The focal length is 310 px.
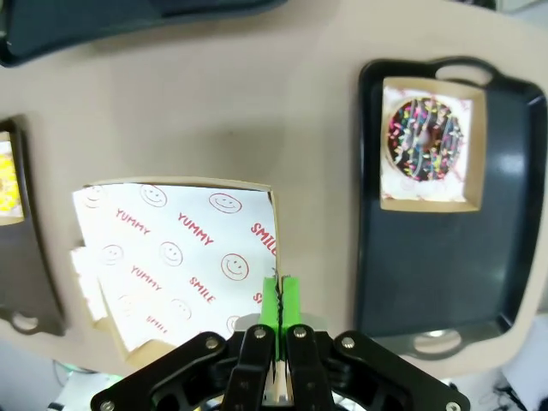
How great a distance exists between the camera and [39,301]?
0.45m

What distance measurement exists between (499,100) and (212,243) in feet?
1.32

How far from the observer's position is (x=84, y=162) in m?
0.38

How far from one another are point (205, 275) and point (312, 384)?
102 millimetres

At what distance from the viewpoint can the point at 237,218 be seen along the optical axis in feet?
0.50

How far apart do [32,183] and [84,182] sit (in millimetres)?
118

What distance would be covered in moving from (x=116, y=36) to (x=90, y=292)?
37.7 cm

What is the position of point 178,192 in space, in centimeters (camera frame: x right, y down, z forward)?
(-4.9, -1.0, 15.2)

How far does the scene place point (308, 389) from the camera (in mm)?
74

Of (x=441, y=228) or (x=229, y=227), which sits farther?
(x=441, y=228)

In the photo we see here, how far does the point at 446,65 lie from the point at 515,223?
0.25m

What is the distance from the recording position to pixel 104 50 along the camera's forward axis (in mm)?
334

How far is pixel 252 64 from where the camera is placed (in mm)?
335

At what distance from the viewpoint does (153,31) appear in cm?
32.6

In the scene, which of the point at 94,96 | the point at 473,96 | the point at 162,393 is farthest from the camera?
the point at 94,96

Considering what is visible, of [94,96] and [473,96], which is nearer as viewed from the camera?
[473,96]

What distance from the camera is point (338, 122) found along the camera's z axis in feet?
1.14

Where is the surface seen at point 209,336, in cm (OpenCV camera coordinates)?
(-2.3, 4.3, 10.0)

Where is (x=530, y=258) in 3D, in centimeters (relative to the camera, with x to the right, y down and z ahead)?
(38.3, 6.8, 35.0)

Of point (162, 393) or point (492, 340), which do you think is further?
point (492, 340)

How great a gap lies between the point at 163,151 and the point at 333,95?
0.22 m

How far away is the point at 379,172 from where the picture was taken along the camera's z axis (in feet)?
1.13

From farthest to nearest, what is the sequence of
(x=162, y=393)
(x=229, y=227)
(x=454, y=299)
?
(x=454, y=299) → (x=229, y=227) → (x=162, y=393)
